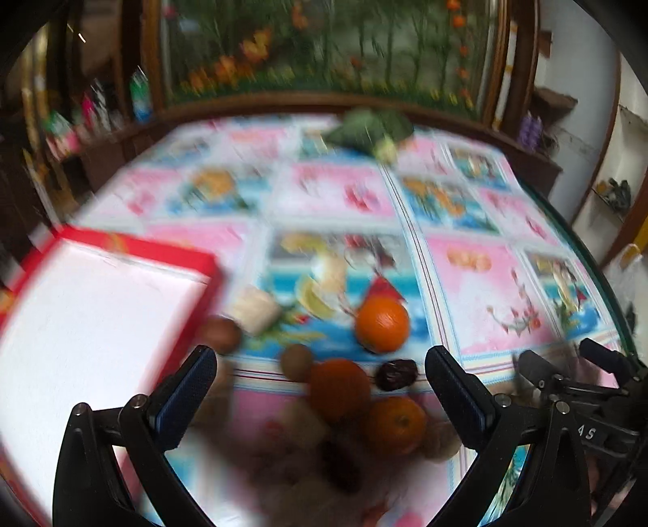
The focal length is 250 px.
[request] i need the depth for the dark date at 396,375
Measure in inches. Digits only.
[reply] 5.0
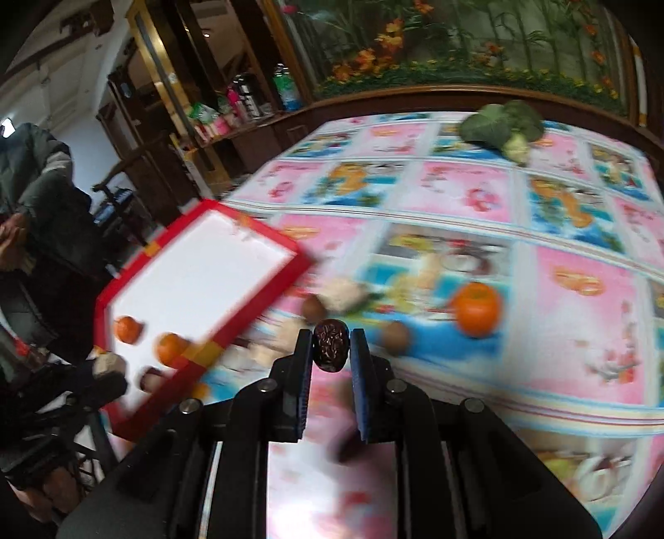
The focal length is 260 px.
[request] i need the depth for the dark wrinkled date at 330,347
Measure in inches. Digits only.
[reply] 4.6
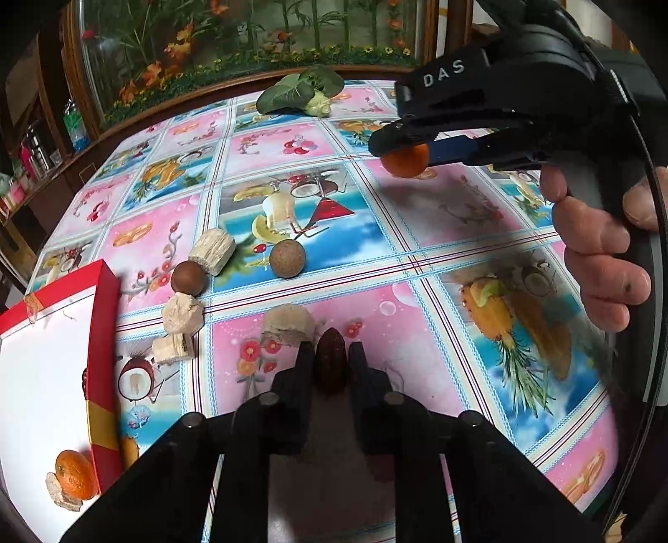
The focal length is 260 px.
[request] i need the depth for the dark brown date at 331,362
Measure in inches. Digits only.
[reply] 4.6
